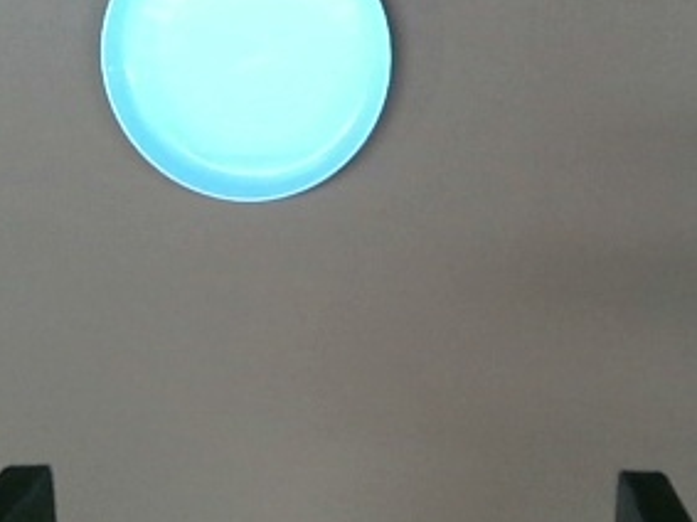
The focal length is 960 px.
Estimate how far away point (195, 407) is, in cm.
66.1
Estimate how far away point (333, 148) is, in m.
0.615
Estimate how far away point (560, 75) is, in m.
0.613
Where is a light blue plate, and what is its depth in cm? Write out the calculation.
Pixel: (247, 43)
Edge pixels: (102, 54), (390, 54)
Size in the image = 390 - 102 = 288 px
True size ≈ 18.5 cm
Depth = focal length * true size / size in the image = 960 * 18.5 / 288 = 61.7 cm
